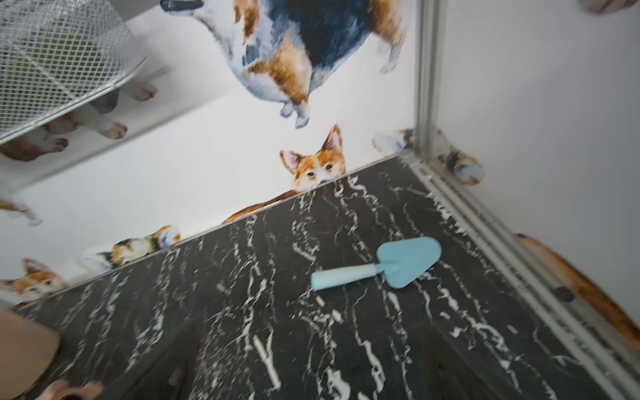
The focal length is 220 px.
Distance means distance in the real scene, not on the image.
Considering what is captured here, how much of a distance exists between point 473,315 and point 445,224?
135 millimetres

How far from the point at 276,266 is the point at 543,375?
14.66 inches

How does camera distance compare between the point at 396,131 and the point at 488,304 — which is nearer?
the point at 488,304

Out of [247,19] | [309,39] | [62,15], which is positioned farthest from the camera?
[309,39]

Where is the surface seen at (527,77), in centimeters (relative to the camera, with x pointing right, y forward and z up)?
(27.7, 28.4, 14.9)

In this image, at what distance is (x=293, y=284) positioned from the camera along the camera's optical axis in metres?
0.40

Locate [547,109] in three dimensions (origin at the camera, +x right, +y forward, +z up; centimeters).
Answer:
(29.1, 27.4, 10.6)

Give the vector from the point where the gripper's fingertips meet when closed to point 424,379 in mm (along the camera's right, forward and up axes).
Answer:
(135, 171, -146)

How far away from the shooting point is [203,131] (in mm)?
443

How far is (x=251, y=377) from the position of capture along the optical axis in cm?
32.4

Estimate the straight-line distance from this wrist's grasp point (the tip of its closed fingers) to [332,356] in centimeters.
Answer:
26.2

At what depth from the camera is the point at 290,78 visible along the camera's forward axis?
412mm

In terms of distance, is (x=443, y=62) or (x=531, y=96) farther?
(x=443, y=62)

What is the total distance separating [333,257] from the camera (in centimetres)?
40.4

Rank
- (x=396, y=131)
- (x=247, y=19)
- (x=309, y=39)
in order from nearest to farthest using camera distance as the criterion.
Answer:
(x=247, y=19), (x=309, y=39), (x=396, y=131)

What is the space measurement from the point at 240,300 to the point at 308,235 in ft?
0.55

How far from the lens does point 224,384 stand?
32.9 cm

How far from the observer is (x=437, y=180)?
0.46 m

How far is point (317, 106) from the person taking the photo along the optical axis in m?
0.45

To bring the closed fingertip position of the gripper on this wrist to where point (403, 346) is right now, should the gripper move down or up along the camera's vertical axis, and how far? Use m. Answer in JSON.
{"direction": "down", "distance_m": 0.124}

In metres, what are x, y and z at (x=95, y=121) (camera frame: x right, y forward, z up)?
(-0.385, 0.399, 0.136)

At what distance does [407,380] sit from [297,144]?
417 millimetres

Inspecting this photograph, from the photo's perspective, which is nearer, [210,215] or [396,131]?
[396,131]

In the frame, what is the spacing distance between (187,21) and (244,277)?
41.0 centimetres

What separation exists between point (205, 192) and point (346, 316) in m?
0.40

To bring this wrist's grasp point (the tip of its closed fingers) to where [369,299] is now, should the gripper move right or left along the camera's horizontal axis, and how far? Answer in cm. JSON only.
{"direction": "right", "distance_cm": 8.9}

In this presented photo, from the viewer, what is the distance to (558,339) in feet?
0.82
